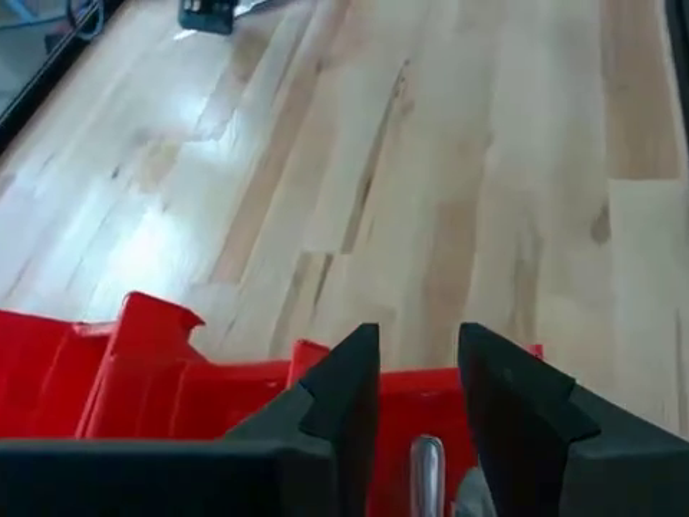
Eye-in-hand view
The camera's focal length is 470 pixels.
Q: fingertip offset to the silver handle seen at (x=425, y=463) in gripper frame? (in m) Return JSON. Count right and up and forward as positive.
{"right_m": 0.016, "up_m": -0.135, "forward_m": 0.106}
